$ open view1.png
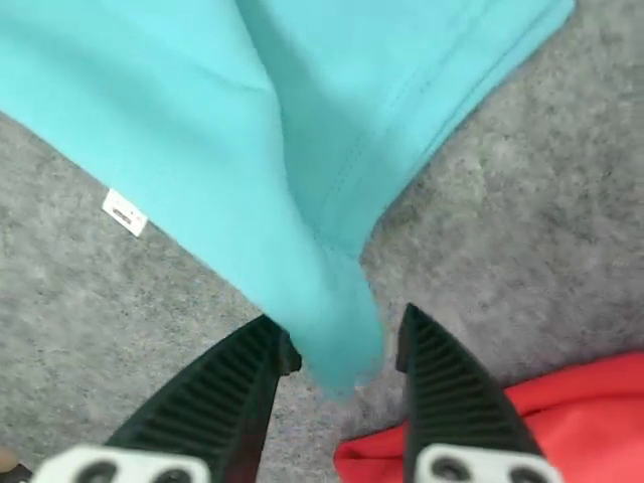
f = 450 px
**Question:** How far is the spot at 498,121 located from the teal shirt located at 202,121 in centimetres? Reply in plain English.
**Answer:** Estimated: 9.5 cm.

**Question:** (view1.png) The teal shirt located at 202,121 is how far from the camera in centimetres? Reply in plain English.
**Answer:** It's about 14.0 cm away.

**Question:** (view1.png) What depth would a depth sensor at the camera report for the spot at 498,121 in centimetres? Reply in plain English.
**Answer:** Around 14.8 cm.

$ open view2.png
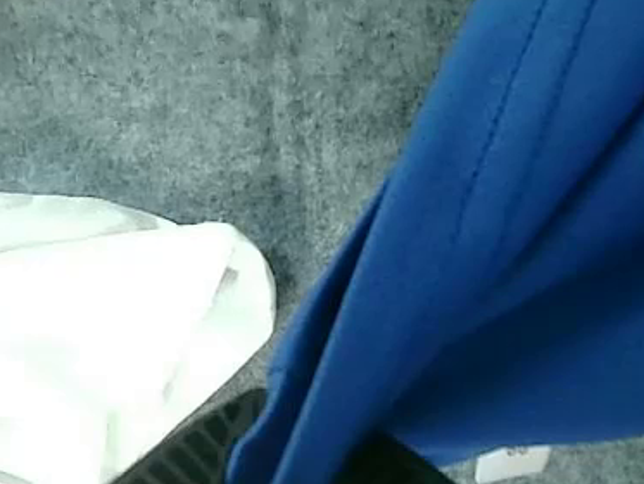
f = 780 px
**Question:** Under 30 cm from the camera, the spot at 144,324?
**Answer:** Yes.

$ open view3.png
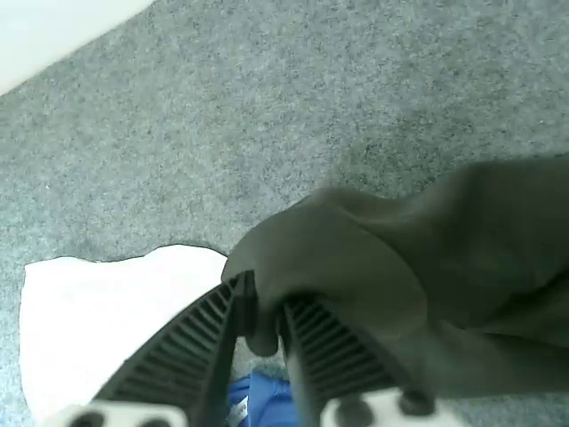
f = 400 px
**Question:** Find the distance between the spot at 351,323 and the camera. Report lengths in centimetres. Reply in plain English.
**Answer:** 10.3 cm or so.

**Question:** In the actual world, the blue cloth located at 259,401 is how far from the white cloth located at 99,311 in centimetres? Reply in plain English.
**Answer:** Best guess: 14.9 cm.

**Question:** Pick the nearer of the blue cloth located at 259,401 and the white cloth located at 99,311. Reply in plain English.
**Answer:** The blue cloth is closest.

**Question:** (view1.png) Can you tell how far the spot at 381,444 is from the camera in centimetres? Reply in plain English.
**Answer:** About 19.5 cm.

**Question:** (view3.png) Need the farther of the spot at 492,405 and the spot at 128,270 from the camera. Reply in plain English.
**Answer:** The spot at 128,270 sits farther back.

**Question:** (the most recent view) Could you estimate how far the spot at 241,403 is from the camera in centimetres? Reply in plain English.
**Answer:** Maybe 28.4 cm.

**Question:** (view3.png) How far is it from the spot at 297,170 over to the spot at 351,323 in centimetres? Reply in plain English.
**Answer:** It's about 21.6 cm.

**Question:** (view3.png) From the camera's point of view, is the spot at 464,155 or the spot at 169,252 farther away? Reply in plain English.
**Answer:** It would be the spot at 169,252.

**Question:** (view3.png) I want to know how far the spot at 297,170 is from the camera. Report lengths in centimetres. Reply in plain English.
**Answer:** Roughly 31.0 cm.

